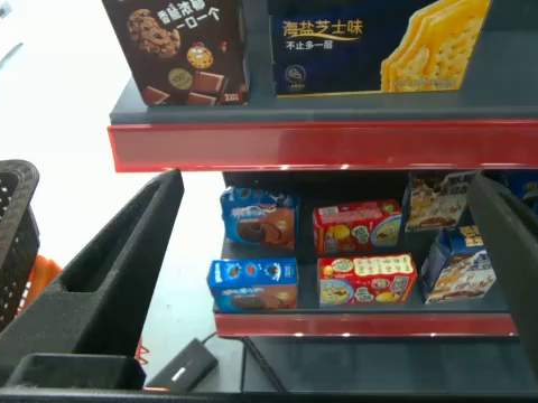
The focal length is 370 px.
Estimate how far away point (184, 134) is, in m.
0.274
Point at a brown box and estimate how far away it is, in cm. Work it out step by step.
Pixel: (179, 35)
Edges: (123, 52), (243, 52)
Apparent span = 243 - 123 = 120 px
Actual span: about 8.3 cm
Distance = focal length * actual span / apparent span = 370 * 8.3 / 120 = 25.6 cm
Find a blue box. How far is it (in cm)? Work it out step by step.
Pixel: (252, 283)
Edges: (209, 286), (296, 283)
Apparent span = sqrt((296 - 209)^2 + (286 - 283)^2) = 87 px
Actual span: about 12.3 cm
Distance = focal length * actual span / apparent span = 370 * 12.3 / 87 = 52.3 cm
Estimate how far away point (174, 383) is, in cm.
92.2
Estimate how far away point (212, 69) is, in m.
0.259
